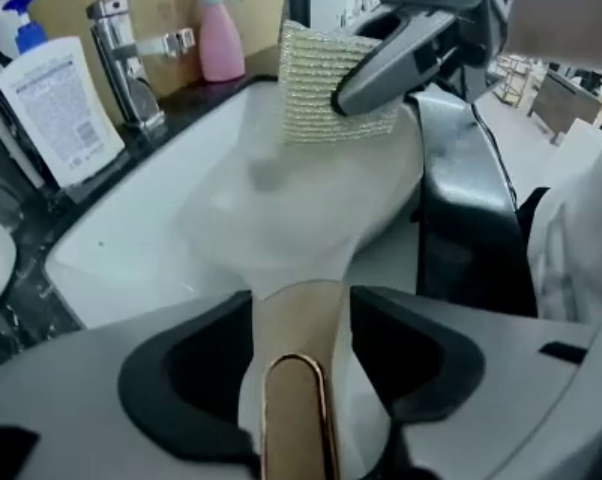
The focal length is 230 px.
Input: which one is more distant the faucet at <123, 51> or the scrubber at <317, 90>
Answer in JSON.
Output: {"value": "faucet"}
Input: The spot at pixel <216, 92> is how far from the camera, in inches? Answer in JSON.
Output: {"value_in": 12.2}
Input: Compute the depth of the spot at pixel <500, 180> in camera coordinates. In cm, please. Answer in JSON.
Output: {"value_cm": 18.4}
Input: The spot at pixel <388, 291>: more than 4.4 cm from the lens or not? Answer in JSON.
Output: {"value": true}
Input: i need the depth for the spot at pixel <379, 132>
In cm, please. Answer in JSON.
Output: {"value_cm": 16.9}
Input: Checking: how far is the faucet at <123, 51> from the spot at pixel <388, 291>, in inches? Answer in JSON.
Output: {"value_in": 12.8}
